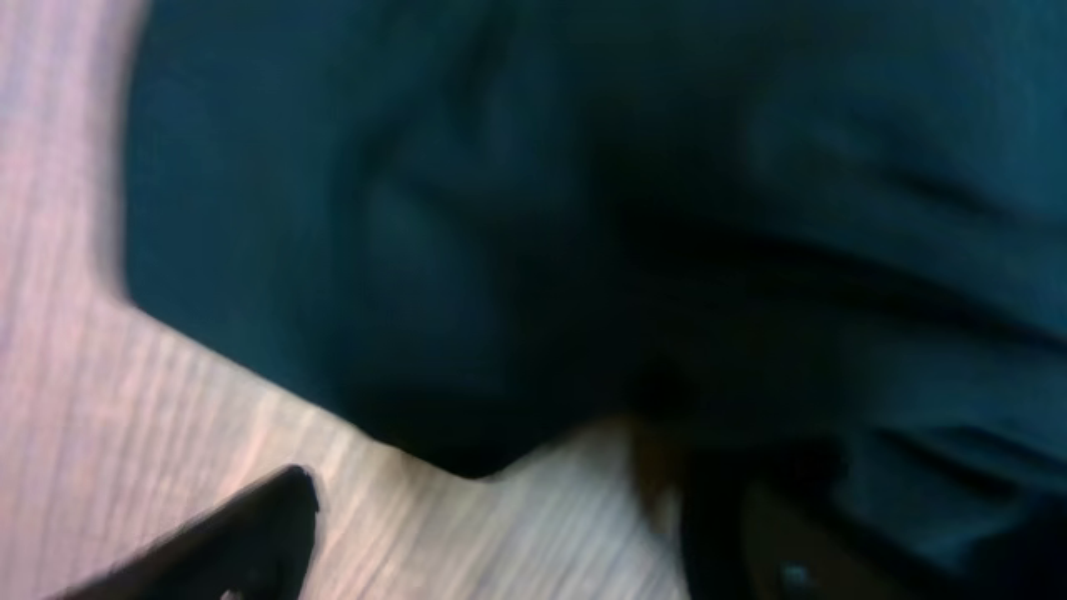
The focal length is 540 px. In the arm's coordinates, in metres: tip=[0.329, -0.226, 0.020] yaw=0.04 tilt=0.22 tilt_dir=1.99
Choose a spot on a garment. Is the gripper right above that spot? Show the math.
Garment: pixel (490, 207)
Where the gripper would land: (538, 431)
Offset right in the picture ≈ -0.010 m
Offset up in the picture ≈ 0.048 m
Picture right, in the arm's axes = (cos(yaw), sin(yaw)) = (cos(0.04), sin(0.04)) = (0.999, 0.040)
Picture up, in the arm's axes = (-sin(yaw), cos(yaw)) = (-0.040, 0.999)
Move = offset right × picture right + offset up × picture up = -0.010 × (0.999, 0.040) + 0.048 × (-0.040, 0.999) = (-0.012, 0.048) m
New position = tip + move = (0.329, -0.226) + (-0.012, 0.048) = (0.317, -0.178) m
Distance to move = √((-0.012)² + 0.048²) = 0.049 m
Lined up (within 0.02 m)? 0.049 ≥ 0.02, so no
